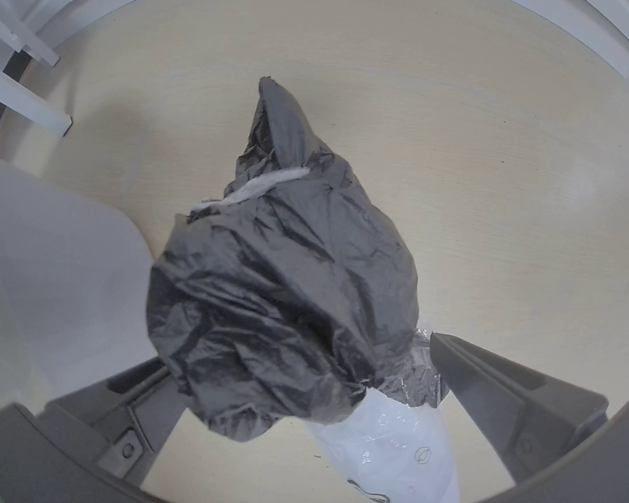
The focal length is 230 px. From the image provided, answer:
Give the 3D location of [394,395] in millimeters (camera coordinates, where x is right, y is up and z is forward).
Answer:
(32, -59, 82)

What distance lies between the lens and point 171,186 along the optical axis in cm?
16.9

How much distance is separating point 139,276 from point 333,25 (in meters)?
0.29

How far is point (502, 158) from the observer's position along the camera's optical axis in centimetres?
14.4

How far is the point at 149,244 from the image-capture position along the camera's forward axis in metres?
0.17

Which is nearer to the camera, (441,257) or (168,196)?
(441,257)

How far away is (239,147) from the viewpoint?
0.539 ft

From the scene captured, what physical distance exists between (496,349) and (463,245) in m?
0.09

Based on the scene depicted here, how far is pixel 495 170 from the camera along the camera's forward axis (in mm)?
144

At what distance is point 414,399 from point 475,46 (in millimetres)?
315

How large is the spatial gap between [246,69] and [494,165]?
237 mm

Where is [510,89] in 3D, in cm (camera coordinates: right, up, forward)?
(19.8, 15.6, 14.4)

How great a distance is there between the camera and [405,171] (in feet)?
0.49

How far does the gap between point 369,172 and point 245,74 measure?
0.488 feet

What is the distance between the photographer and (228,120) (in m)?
0.17

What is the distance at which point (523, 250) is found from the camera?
14.1 cm

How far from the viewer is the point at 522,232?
141 millimetres

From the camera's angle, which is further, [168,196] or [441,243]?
[168,196]

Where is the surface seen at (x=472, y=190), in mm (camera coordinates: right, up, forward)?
(121, 44, 146)

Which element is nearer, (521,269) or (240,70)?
(521,269)

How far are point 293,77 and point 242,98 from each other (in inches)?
1.94
